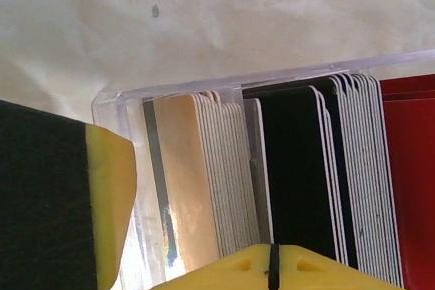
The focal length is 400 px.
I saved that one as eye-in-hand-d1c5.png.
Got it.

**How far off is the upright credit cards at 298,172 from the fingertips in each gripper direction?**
Right by 6 mm / up by 15 mm / forward by 16 mm

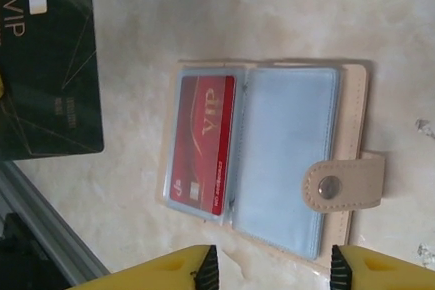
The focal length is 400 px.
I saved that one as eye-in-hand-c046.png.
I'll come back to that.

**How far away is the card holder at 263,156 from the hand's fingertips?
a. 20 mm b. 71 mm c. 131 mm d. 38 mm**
c. 131 mm

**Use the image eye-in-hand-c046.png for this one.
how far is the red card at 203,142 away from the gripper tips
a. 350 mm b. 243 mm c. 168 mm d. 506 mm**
c. 168 mm

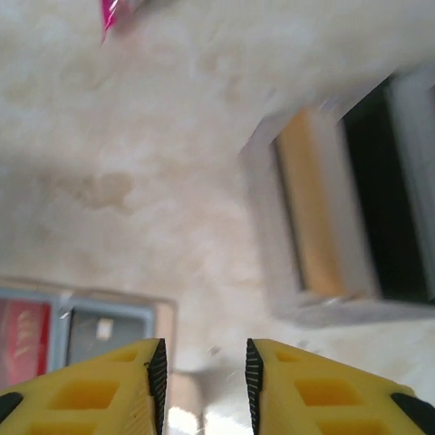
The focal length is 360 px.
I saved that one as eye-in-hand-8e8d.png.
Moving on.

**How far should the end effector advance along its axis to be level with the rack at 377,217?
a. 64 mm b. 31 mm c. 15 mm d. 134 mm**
a. 64 mm

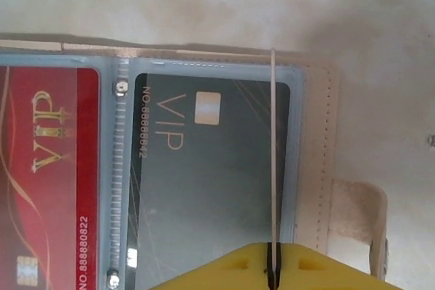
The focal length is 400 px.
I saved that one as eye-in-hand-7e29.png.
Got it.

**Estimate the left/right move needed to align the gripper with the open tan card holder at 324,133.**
Right by 18 mm

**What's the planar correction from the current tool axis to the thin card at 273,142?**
Left by 0 mm / up by 5 mm

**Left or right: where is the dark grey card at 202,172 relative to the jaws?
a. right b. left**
b. left

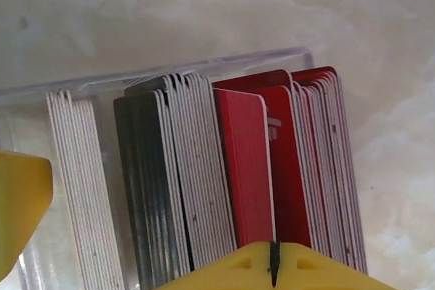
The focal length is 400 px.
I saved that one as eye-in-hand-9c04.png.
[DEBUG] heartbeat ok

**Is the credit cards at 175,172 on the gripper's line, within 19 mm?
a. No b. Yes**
a. No

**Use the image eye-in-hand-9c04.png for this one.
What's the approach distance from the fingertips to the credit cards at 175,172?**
21 mm

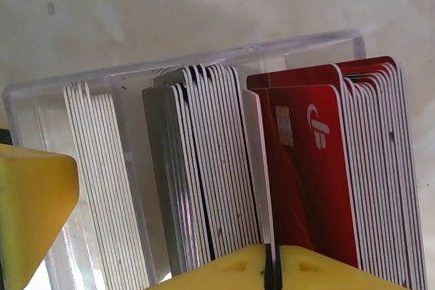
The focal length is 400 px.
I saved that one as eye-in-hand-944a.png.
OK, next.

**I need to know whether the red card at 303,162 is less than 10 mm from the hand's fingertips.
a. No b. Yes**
a. No

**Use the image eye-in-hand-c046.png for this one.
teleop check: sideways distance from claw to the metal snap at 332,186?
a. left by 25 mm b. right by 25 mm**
b. right by 25 mm

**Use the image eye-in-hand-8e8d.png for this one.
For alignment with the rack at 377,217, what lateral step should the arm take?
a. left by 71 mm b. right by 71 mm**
b. right by 71 mm

